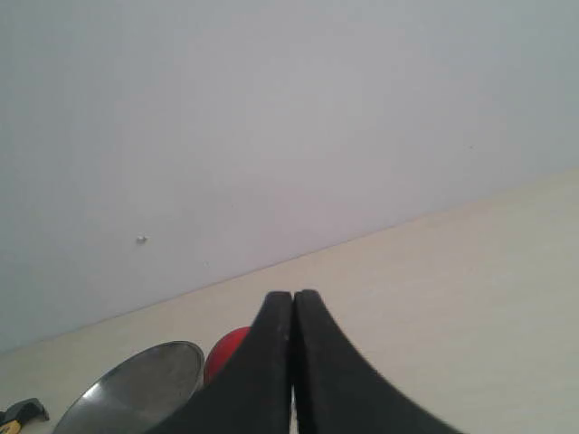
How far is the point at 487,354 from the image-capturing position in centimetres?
41.1

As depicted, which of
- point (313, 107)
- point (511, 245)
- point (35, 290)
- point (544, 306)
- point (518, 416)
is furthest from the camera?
point (35, 290)

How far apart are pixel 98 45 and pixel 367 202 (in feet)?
1.525

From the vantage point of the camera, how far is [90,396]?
589 millimetres

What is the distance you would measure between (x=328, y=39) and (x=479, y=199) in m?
0.334

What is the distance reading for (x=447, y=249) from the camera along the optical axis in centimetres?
60.0

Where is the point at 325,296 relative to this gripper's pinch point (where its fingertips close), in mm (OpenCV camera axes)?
(50, 98, 496)

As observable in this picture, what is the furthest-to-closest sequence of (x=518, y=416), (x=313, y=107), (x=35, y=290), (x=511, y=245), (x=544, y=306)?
1. (x=35, y=290)
2. (x=313, y=107)
3. (x=511, y=245)
4. (x=544, y=306)
5. (x=518, y=416)

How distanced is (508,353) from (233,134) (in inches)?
18.28

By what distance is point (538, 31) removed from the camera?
59.1 centimetres

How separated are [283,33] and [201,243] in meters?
0.373

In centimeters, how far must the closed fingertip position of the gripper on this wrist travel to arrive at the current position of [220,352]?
35.1

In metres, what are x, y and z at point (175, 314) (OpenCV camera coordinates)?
(-0.193, 0.193, 0.763)

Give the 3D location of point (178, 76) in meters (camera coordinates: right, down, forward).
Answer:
(-0.160, -0.182, 0.653)

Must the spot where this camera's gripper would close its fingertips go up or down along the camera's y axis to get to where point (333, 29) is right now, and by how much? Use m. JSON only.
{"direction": "up", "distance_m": 0.266}

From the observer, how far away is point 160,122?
2.250 ft

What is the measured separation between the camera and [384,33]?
0.606 metres

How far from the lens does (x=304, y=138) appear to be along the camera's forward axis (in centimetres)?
67.9

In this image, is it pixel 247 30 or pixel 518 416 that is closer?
pixel 518 416

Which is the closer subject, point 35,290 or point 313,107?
point 313,107

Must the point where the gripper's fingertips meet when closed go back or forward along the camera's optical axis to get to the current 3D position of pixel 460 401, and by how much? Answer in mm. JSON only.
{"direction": "forward", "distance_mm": 257}

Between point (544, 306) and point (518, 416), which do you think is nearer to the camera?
point (518, 416)

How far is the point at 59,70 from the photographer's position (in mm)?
663

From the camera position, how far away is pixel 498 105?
0.635 meters

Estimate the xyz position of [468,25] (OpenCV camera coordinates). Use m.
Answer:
(0.238, -0.231, 0.594)

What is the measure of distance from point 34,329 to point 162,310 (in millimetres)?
298

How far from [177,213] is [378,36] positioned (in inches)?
16.54
